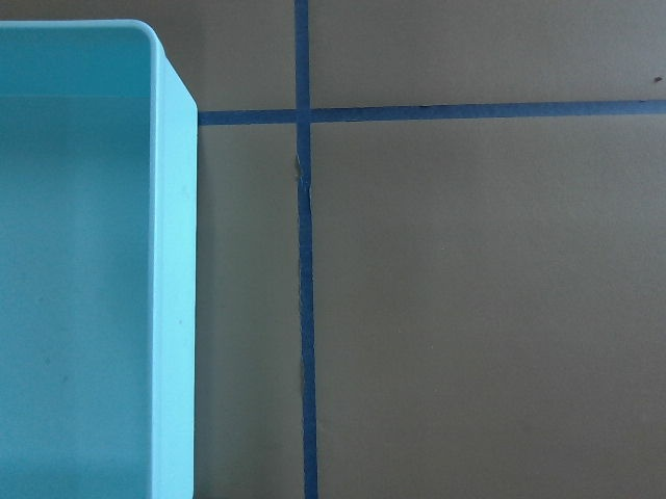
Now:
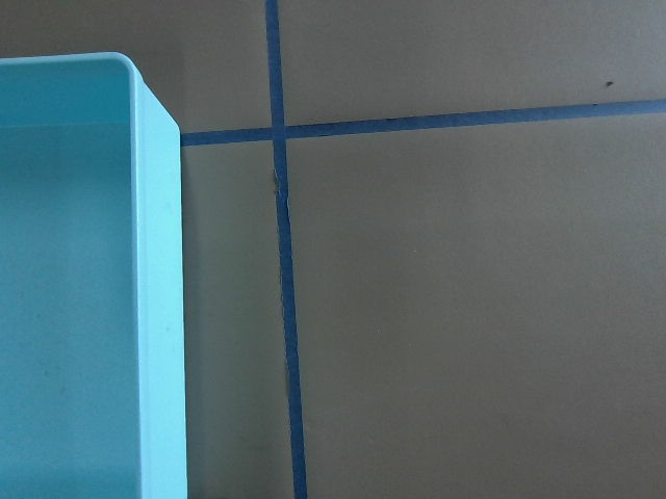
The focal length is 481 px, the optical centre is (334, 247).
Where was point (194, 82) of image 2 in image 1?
[214, 57]
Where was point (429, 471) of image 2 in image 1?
[445, 477]
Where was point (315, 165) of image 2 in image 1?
[341, 153]
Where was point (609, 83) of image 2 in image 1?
[657, 79]
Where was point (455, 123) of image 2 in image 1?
[492, 114]
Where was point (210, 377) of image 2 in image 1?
[221, 372]
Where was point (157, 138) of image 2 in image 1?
[176, 117]
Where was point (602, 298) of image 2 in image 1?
[635, 307]
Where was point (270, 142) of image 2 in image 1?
[293, 126]
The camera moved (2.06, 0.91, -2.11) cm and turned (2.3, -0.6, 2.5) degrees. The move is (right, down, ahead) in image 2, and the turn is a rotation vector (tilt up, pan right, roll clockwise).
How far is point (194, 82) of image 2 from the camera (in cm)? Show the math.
Same point in image 1: (214, 57)
Lens distortion: small
Without the rotation = (214, 57) rotated by (-2.3, 0.6, -2.5) degrees = (213, 85)
Shift in x = 213 - 194 = 19 px
Pixels from centre = 213 - 334 = -121 px
Depth = (focal length · move right - pixels from centre · move ahead) / shift = (481 · 2.06 - (-121) · (-2.11)) / 19 = (990.86 - 255.31) / 19 = 735.55 / 19 = 38.7 cm
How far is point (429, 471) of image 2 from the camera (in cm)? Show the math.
Same point in image 1: (445, 477)
Lens distortion: small
Without the rotation = (445, 477) rotated by (-2.3, 0.6, -2.5) degrees = (463, 496)
Shift in x = 463 - 429 = 34 px
Pixels from centre = 463 - 334 = 129 px
Depth = (focal length · move right - pixels from centre · move ahead) / shift = (481 · 2.06 - 129 · (-2.11)) / 34 = (990.86 - (-272.19)) / 34 = 1263.05 / 34 = 37.1 cm
